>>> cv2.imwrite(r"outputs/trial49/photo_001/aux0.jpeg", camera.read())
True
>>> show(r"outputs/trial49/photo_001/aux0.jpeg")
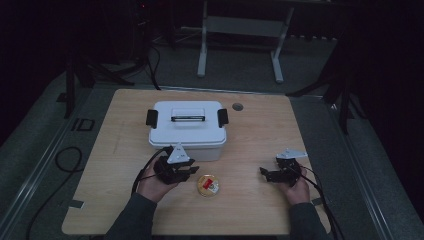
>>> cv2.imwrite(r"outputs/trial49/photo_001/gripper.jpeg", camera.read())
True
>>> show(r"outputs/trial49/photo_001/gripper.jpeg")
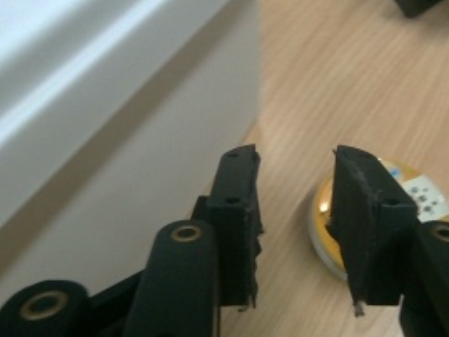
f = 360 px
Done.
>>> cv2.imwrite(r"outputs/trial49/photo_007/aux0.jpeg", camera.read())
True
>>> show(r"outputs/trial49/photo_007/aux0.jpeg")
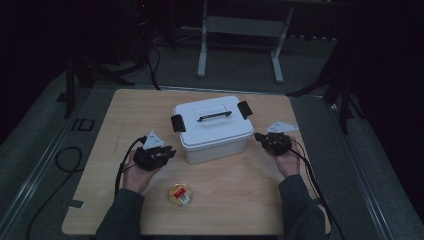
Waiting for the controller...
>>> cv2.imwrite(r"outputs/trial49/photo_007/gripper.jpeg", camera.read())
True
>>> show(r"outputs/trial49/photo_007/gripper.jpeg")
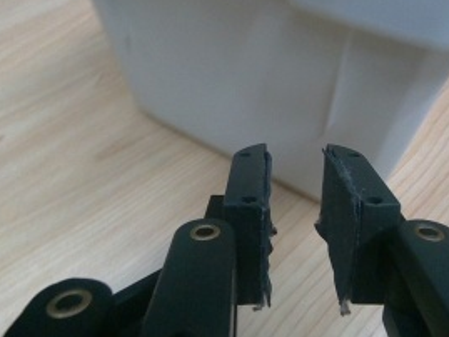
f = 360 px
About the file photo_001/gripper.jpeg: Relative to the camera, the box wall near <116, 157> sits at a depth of 13.8 centimetres.
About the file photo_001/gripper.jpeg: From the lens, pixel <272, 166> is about 22.5 centimetres away.
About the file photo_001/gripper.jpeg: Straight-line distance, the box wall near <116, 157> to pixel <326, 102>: 16.0 centimetres.
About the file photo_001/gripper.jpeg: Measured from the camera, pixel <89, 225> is 14.0 centimetres away.
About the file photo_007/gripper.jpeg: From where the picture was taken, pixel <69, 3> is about 31.6 centimetres away.
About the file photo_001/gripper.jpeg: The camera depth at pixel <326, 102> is 24.6 centimetres.
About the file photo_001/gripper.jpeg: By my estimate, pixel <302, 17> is 29.7 centimetres from the camera.
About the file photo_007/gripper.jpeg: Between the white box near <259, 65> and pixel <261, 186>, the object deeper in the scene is the white box near <259, 65>.
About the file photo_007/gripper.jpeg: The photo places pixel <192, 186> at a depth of 20.4 centimetres.
